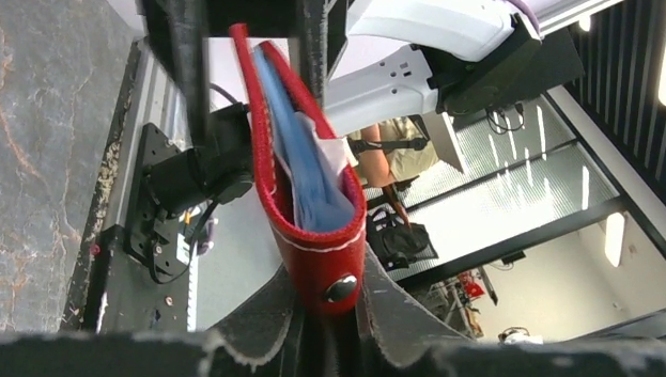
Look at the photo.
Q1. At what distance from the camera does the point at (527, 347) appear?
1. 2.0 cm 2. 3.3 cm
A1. 2

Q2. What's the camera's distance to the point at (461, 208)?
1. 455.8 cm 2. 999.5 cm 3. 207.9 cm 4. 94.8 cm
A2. 1

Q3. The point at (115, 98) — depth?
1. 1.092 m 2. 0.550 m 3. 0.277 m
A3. 2

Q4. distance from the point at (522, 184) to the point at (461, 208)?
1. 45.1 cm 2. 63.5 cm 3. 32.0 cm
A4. 2

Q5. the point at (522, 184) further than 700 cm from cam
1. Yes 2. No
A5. 2

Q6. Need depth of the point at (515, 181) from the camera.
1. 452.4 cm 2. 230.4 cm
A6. 1

